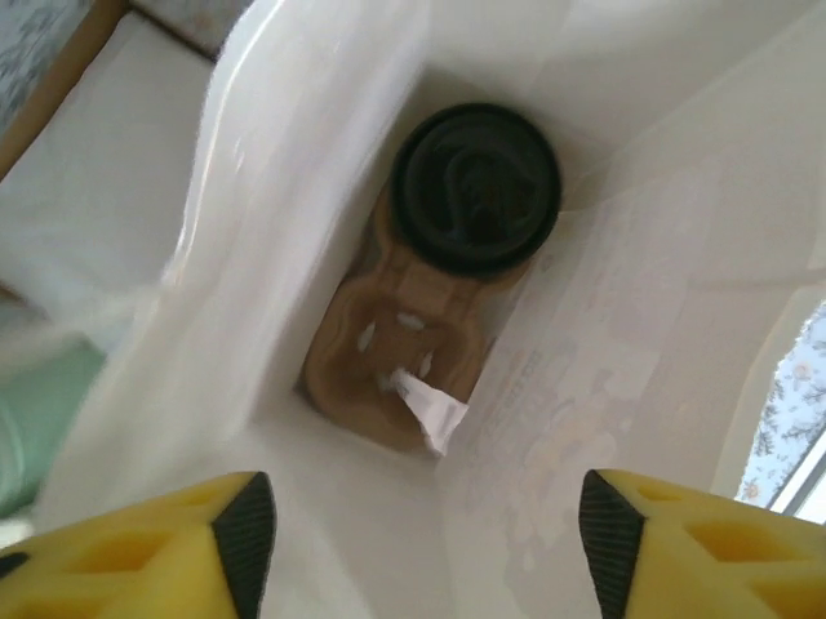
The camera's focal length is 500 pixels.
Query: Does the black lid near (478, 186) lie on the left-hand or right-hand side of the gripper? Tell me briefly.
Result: Right, no doubt.
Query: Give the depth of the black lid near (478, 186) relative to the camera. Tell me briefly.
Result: 25.0 centimetres from the camera.
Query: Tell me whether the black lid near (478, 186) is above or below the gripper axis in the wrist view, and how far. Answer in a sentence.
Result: Move 1.8 centimetres up.
